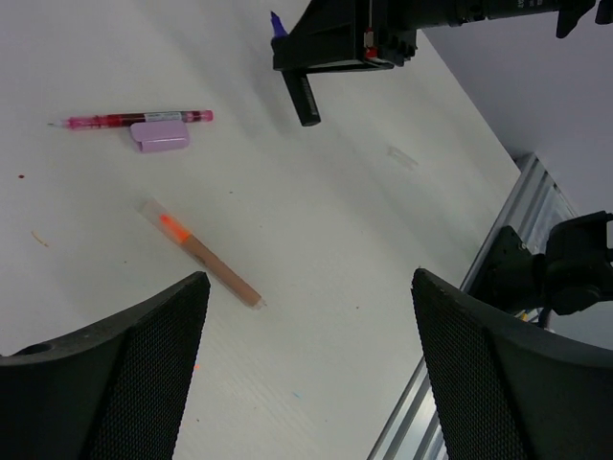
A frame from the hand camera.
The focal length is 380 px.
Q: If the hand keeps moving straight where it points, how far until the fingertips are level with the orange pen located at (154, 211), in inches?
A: Roughly 4.5 in.
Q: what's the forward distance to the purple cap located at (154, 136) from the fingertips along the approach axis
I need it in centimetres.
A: Roughly 16.1 cm.
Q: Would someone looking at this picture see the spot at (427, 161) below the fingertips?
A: No.
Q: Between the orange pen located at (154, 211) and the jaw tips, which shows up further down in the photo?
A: The jaw tips.
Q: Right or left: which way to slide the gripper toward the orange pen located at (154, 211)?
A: Left.
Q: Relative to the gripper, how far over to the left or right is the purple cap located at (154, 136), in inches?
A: Left 4.7 in.
